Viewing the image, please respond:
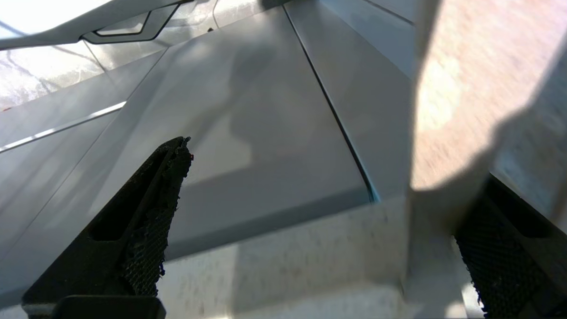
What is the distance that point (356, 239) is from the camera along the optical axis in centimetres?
14.1

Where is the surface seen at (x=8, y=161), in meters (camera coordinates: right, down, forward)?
(-0.441, 0.004, 0.473)

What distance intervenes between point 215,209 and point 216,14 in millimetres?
676

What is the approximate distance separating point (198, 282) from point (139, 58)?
0.811 meters

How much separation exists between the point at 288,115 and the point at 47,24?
646mm

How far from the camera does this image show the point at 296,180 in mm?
222

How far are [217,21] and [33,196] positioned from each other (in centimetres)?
58.7

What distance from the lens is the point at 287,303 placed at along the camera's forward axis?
0.129m

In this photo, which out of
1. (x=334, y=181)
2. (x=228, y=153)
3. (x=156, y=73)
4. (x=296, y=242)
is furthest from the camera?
(x=156, y=73)

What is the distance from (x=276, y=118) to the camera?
11.85 inches

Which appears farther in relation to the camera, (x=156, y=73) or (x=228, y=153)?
(x=156, y=73)

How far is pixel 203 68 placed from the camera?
1.702 ft

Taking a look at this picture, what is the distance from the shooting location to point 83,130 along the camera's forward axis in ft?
1.531

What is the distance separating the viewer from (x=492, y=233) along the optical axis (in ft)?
0.259

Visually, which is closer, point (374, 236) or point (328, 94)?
point (374, 236)

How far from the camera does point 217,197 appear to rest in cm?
23.4

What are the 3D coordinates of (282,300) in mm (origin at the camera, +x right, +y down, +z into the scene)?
(-1, 60, 130)

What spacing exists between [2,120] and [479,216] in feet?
3.368

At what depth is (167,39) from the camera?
784 mm

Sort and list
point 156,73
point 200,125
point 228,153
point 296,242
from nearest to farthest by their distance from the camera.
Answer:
1. point 296,242
2. point 228,153
3. point 200,125
4. point 156,73

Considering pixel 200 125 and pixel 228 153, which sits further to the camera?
pixel 200 125

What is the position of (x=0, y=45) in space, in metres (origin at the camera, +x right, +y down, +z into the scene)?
(-0.612, -0.247, 0.637)

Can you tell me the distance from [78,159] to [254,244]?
1.117 feet
